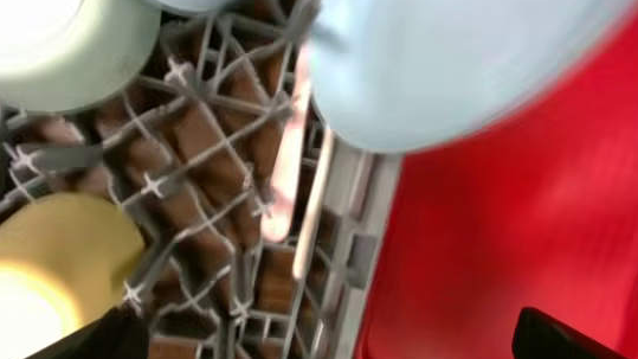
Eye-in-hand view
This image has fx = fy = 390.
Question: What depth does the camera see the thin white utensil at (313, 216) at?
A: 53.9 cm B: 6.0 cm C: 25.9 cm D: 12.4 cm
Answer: C

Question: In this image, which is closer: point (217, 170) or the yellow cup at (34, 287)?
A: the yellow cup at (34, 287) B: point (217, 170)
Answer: A

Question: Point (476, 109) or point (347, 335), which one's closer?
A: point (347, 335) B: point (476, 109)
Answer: B

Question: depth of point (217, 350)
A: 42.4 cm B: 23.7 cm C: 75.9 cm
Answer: B

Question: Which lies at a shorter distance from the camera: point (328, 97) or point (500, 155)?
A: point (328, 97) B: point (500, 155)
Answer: A

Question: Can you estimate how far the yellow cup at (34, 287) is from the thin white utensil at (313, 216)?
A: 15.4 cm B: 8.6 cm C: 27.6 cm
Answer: A

